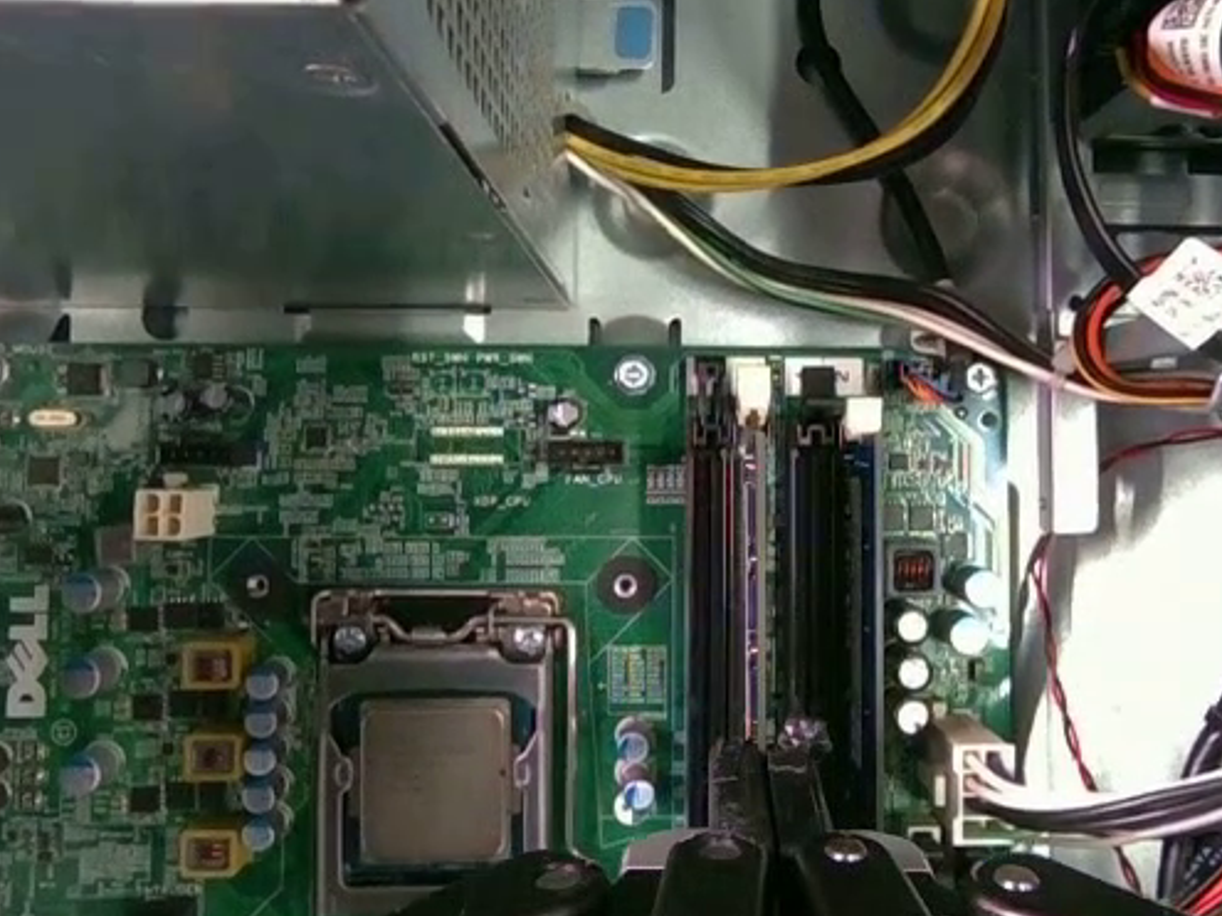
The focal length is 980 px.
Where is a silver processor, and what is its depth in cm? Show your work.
Pixel: (438, 783)
Edge pixels: (434, 697), (434, 867)
Size in the image = 867 - 697 = 170 px
Physical size ≈ 3.4 cm
Depth = focal length * physical size / size in the image = 980 * 3.4 / 170 = 19.6 cm
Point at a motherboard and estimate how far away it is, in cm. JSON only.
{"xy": [536, 537], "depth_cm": 20.3}
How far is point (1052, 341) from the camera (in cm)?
21.3
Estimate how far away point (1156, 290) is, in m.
0.142
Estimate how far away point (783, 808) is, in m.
0.117
